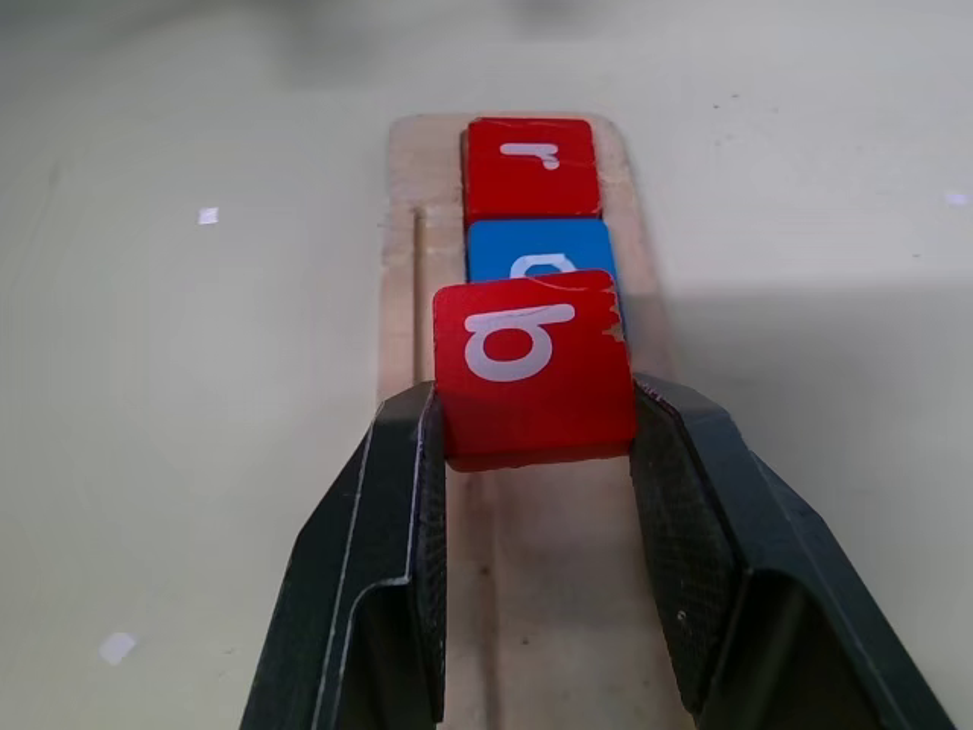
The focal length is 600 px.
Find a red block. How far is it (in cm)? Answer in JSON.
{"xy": [532, 356], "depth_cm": 9.7}
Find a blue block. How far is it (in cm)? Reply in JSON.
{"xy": [505, 250], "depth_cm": 12.9}
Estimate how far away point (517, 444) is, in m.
0.090
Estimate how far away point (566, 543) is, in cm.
10.7
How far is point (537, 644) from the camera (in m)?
0.100
